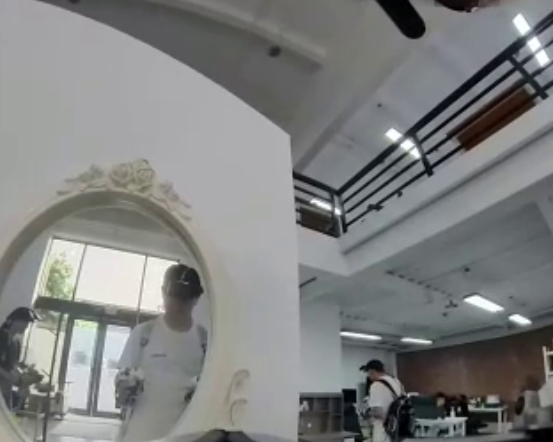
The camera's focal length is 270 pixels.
> How far is the spot at (x=445, y=432) from where the picture was taken, in millimetres? Just the number.
3435
> distance camera the spot at (x=119, y=434)
Measure in millimetres. Just the number.
327
> Tell me how far into the scene the spot at (x=153, y=311) sits, measured from the camera. Measure in millimetres. Just the number.
494
> If I'm looking through this camera, how far away is the spot at (x=241, y=157), in millimetres? Just the number.
857
